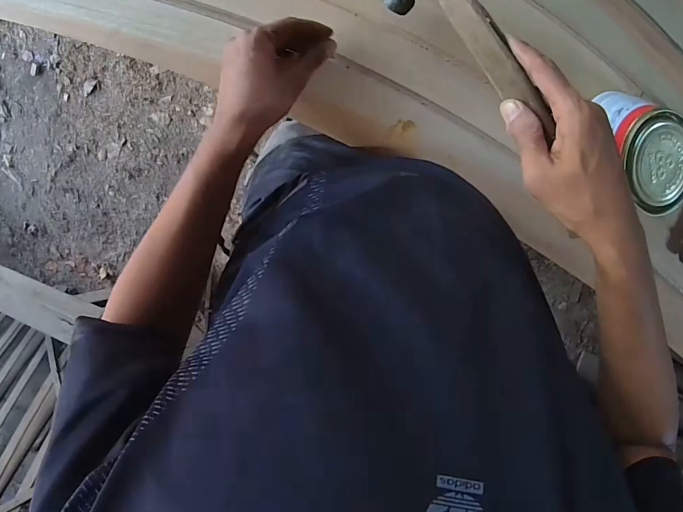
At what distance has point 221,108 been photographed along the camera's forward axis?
0.36 metres

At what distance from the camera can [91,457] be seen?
0.643ft

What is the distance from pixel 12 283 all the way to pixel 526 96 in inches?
56.36

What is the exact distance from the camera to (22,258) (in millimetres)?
1628

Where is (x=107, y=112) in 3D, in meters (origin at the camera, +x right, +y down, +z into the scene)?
(-0.828, -0.529, 1.294)

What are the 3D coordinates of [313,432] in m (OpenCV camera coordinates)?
(-0.011, 0.078, 0.176)

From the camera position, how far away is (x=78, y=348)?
26.9cm

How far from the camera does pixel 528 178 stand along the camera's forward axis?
27.7 cm

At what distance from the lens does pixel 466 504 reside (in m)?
0.16

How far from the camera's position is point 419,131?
0.44m

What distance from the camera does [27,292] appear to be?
105.2 centimetres

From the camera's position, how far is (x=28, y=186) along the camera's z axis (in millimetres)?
1452

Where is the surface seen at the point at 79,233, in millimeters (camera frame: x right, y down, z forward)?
(-1088, -101, 1531)

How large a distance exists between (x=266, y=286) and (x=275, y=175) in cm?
22.1

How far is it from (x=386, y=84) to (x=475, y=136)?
0.367 feet
